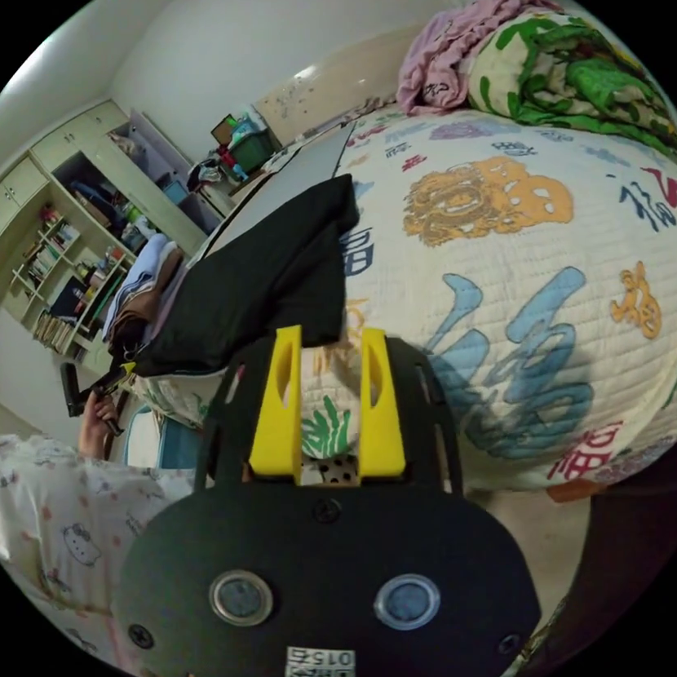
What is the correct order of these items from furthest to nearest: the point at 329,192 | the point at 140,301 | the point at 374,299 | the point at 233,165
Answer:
1. the point at 233,165
2. the point at 140,301
3. the point at 329,192
4. the point at 374,299

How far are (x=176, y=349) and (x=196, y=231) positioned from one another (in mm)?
4271

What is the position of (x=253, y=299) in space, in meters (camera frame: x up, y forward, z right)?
(0.076, 0.428, -0.166)

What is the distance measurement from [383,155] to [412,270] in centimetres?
56.9

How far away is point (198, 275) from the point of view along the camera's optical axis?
774 mm

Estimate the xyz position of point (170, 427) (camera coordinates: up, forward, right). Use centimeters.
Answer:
(-52.6, 107.9, -98.3)

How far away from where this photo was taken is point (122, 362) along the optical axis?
0.765 meters

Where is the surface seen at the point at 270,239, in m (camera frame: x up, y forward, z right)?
(0.262, 0.563, -0.179)

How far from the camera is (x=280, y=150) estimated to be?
2614 millimetres

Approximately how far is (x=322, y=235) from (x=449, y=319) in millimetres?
309

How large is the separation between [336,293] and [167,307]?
945mm

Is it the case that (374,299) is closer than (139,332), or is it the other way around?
(374,299)

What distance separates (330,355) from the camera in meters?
0.296

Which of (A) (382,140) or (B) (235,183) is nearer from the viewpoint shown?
(A) (382,140)

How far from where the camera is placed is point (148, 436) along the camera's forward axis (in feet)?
3.629

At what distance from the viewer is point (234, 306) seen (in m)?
0.459

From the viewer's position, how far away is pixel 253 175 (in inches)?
98.29

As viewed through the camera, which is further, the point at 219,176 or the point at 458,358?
the point at 219,176

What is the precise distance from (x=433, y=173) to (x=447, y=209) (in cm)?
16.1

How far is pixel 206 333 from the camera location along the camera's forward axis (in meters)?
0.475

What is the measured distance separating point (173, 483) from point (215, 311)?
1.465 feet

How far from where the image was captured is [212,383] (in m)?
0.482

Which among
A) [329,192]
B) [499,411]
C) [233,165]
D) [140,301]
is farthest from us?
[233,165]
